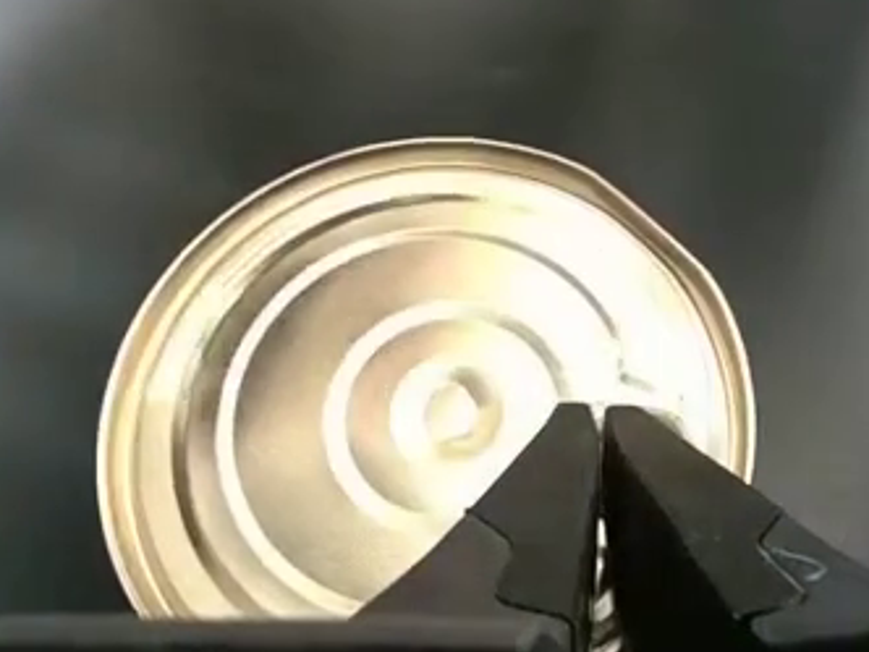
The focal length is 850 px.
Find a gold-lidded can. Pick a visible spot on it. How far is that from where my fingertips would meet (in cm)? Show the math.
Where the fingertips would meet: at (601, 441), depth ≈ 11.0 cm
Gold-lidded can: at (438, 286), depth ≈ 12.8 cm
Forward = object depth - fingertip depth = 12.8 - 11.0 = 1.8 cm
Right of the fingertips ≈ -2.3 cm
Down from the fingertips ≈ -2.0 cm
Straight-line distance = √(forward² + right² + down²) = √(1.8² + (-2.3)² + (-2.0)²) = 3.5 cm
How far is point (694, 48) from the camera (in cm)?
19.1
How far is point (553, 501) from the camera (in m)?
0.076
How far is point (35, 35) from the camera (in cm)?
19.7
